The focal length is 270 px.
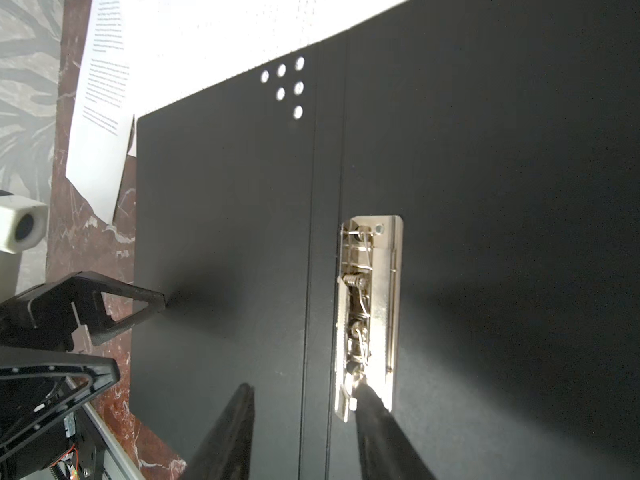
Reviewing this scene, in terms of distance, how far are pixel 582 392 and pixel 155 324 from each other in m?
0.308

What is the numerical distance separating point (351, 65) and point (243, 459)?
0.176 meters

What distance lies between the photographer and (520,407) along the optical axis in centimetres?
11.3

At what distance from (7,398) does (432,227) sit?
0.253 metres

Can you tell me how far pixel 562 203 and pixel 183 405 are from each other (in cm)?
29.0

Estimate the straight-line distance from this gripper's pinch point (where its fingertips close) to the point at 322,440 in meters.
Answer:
0.088

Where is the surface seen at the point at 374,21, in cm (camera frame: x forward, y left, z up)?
(15.1, -2.9, 11.2)

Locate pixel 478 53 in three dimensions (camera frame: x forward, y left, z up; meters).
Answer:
(0.125, -0.069, 0.077)

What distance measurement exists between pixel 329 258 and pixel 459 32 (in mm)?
119

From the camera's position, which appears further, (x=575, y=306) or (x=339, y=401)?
(x=339, y=401)

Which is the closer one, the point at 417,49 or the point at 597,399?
the point at 597,399

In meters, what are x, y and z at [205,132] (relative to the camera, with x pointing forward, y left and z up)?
(0.227, 0.100, 0.086)

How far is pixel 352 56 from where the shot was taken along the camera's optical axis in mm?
156

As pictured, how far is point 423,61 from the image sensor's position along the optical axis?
13.7 cm

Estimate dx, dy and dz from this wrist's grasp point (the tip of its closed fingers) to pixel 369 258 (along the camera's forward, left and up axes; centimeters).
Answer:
(5.3, -3.3, 4.2)

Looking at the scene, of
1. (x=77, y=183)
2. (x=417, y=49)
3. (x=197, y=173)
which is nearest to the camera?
(x=417, y=49)

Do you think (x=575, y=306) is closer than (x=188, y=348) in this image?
Yes

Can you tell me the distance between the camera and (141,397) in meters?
0.273

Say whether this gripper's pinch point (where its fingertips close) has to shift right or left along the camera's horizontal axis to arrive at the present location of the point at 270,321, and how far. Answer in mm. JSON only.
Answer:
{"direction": "left", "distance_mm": 27}

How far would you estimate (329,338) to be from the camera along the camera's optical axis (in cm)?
15.8

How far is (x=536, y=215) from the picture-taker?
113 mm

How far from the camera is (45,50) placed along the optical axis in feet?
1.647

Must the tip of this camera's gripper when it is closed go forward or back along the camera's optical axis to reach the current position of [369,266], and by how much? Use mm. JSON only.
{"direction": "forward", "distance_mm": 53}

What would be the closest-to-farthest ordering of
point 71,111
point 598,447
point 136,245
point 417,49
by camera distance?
point 598,447 < point 417,49 < point 136,245 < point 71,111

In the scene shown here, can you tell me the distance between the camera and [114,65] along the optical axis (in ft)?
1.094

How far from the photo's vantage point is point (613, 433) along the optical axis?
0.100 metres

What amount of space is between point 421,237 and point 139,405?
326 mm
